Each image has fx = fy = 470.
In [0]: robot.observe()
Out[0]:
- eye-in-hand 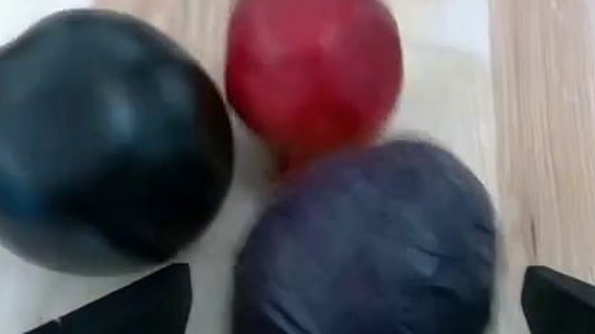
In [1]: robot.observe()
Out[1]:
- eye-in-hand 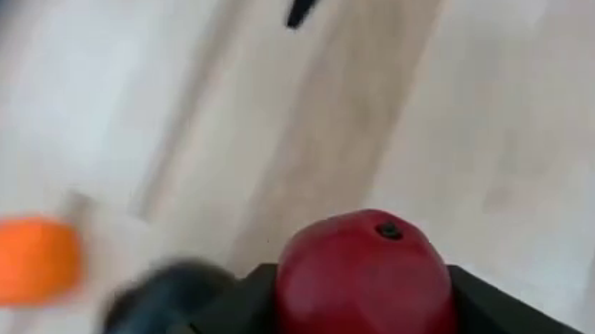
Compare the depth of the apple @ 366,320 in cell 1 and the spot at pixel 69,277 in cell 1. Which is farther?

The spot at pixel 69,277 in cell 1.

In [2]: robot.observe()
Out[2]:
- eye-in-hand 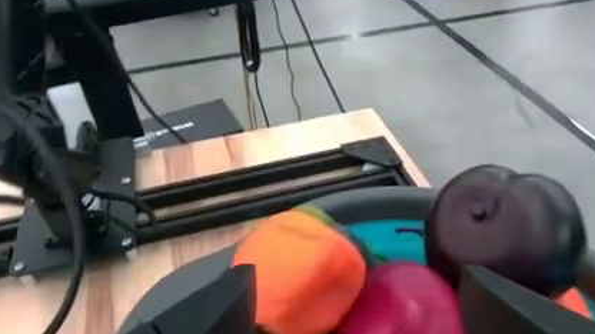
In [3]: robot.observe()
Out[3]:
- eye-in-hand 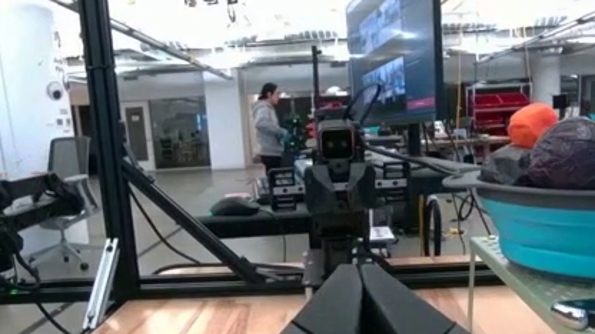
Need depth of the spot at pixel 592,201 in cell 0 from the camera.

Approx. 5.4 inches.

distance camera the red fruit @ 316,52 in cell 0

Approx. 3.9 inches.

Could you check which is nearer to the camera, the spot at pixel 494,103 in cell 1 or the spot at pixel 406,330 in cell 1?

The spot at pixel 406,330 in cell 1.

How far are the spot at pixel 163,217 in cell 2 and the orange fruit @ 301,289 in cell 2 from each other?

Approx. 17.1 inches.

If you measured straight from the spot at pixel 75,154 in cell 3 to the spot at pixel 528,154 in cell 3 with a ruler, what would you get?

Approx. 149.4 inches.

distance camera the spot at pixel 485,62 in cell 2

Approx. 107.2 inches.

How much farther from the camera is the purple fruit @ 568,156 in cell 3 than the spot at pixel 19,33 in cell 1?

2.7 inches.

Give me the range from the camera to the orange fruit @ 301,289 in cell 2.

Approx. 5.0 inches.

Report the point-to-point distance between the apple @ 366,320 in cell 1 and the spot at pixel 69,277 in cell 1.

Approx. 6.5 inches.

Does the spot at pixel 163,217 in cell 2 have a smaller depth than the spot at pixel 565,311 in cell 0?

Nope.

